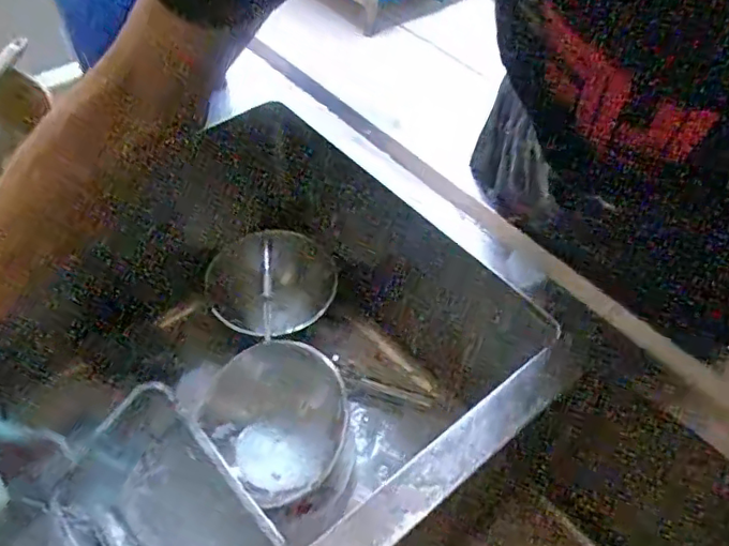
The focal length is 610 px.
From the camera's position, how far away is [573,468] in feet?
2.153

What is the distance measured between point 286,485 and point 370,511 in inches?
11.25

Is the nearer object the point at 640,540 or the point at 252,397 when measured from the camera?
the point at 640,540

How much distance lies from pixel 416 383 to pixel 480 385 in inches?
3.54

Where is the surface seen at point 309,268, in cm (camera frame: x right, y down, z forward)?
(-8.2, -0.7, 90.9)

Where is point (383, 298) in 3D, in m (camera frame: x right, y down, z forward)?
(0.028, 0.037, 0.902)

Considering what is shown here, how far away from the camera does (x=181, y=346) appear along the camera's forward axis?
885 millimetres

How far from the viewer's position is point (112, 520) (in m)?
0.745

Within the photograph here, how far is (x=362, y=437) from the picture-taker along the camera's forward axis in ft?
2.695

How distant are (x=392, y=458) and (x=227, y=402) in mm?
230

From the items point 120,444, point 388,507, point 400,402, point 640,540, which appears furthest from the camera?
point 400,402

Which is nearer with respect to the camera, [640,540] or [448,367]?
[640,540]

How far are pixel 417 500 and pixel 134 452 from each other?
43.4cm

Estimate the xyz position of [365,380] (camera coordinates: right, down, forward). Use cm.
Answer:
(0.1, 15.2, 86.2)

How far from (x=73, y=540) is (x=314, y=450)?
0.996ft

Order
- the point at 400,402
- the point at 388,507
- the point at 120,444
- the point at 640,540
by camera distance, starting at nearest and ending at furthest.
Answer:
the point at 388,507 < the point at 640,540 < the point at 120,444 < the point at 400,402

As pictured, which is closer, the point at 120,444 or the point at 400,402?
the point at 120,444

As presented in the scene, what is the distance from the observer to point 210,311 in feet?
2.942

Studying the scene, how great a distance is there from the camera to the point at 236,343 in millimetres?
911

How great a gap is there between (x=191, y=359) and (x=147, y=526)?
9.32 inches

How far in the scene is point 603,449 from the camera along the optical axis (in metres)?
0.636

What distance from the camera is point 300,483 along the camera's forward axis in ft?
2.418

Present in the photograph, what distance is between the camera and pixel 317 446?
76.7 centimetres
